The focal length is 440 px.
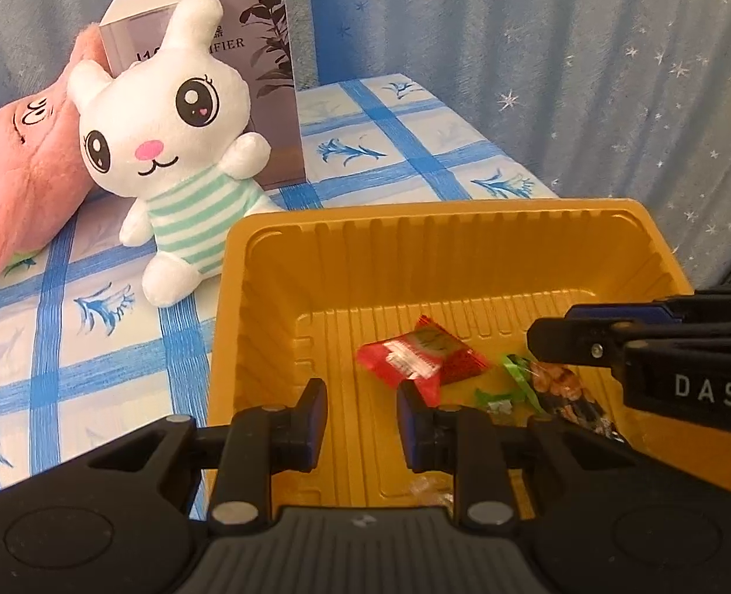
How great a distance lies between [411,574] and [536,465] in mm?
45

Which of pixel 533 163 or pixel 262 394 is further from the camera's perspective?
pixel 533 163

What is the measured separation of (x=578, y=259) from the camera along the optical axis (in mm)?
276

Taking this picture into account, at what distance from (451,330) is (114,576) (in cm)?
25.1

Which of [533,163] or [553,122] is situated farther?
[533,163]

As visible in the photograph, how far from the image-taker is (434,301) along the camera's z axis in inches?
11.31

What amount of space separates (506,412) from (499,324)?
2.69 inches

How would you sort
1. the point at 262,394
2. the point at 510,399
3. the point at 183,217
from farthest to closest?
the point at 183,217
the point at 510,399
the point at 262,394

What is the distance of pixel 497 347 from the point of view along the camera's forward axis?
268 millimetres

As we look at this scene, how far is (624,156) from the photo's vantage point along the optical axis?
69.9cm

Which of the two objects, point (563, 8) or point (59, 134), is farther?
point (563, 8)

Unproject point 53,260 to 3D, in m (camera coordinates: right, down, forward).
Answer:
(-0.285, -0.031, 0.323)

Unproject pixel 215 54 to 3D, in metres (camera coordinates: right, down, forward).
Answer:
(-0.107, -0.171, 0.262)

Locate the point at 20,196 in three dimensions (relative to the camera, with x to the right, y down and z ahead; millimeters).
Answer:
(-275, -77, 259)

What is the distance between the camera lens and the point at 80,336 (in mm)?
275

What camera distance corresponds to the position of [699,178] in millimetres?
772

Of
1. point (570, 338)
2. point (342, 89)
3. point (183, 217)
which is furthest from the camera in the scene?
point (342, 89)

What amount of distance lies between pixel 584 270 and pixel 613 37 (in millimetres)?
425

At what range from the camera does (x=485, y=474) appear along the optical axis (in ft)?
0.238

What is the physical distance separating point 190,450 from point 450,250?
20.7 cm

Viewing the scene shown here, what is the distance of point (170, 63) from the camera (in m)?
0.215

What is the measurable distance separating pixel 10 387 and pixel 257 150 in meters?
0.259

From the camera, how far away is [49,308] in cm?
29.0
